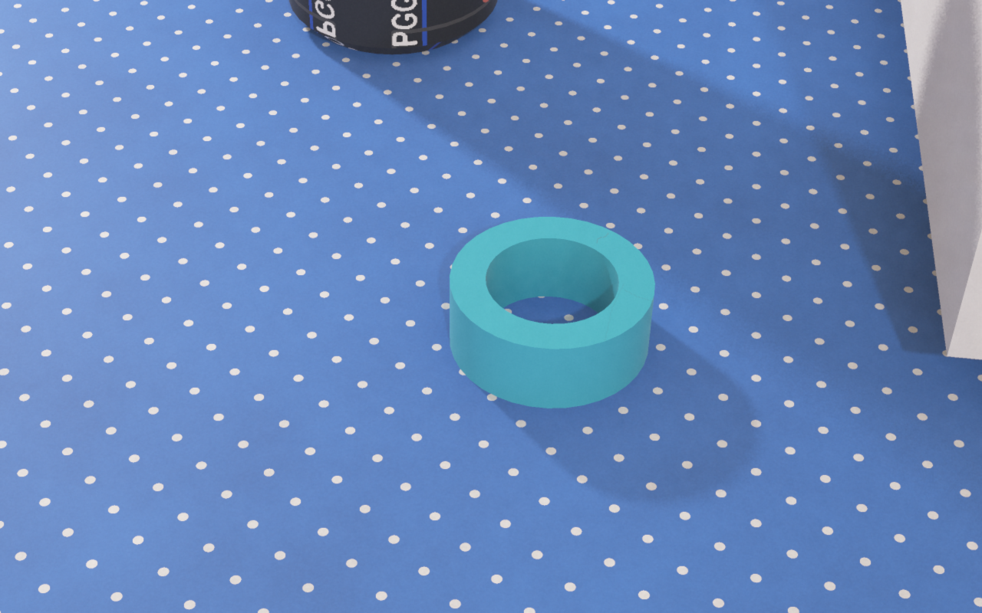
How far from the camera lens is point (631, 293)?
38.5 cm

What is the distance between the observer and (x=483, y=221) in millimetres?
436

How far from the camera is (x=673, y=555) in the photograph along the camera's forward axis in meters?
0.349

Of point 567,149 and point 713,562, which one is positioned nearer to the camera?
point 713,562

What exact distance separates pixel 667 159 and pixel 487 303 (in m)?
0.101

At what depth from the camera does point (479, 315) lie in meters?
0.378

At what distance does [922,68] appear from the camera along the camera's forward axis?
0.439 metres

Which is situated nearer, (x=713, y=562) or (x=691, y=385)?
(x=713, y=562)

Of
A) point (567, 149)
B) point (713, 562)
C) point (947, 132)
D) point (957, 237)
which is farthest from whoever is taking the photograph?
point (567, 149)

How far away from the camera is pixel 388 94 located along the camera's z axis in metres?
0.481

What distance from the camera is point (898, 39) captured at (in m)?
0.510

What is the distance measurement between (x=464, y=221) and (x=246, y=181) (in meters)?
0.062

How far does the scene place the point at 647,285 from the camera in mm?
387

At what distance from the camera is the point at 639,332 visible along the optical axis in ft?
1.250

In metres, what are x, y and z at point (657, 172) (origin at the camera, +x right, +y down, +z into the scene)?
(0.047, -0.038, 0.454)

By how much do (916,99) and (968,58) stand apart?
6.7 cm

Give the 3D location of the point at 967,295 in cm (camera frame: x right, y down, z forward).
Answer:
(10.5, -0.2, 35.8)

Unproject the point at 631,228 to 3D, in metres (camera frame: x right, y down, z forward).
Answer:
(0.038, -0.021, 0.435)

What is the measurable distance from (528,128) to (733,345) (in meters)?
0.105

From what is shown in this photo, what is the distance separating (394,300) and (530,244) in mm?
38

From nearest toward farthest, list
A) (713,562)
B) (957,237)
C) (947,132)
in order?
(713,562) → (957,237) → (947,132)

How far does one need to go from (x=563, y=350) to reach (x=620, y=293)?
24 millimetres
